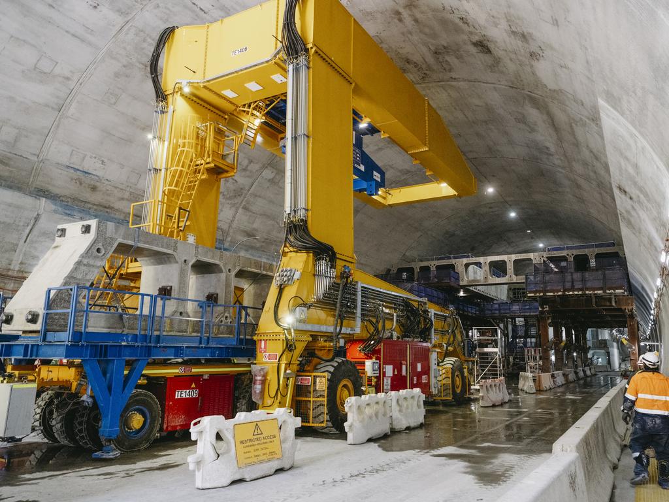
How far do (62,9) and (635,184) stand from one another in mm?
12979

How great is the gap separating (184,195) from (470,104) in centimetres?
1117

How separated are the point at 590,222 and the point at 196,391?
25.2 metres

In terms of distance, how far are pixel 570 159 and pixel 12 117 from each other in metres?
17.5

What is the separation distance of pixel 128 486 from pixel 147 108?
11974 millimetres

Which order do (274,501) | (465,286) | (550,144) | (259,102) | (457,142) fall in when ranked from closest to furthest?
(274,501), (259,102), (550,144), (457,142), (465,286)

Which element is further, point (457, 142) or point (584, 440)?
point (457, 142)

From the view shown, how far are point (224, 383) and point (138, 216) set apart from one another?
348 inches

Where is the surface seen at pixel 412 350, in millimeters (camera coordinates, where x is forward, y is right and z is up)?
(13359, 2020, -2578)

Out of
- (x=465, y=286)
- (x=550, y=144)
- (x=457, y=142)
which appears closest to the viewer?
(x=550, y=144)

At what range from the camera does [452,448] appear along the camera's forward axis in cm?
834

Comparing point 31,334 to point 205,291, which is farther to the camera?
point 205,291

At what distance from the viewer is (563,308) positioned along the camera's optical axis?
29.6 meters

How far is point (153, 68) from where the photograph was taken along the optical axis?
12461 mm

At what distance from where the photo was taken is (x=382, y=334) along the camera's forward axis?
11.4 m

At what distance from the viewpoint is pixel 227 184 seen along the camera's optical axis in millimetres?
18703

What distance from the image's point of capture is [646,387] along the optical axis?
6.73m

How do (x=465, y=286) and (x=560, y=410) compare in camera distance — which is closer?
(x=560, y=410)

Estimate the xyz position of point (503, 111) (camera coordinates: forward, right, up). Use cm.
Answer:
(1780, 582, 481)

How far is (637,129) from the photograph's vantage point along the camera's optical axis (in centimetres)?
756

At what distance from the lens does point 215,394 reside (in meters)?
9.90

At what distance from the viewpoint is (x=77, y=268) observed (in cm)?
798

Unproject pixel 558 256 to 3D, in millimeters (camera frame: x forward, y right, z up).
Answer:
(30500, 13217, -328)
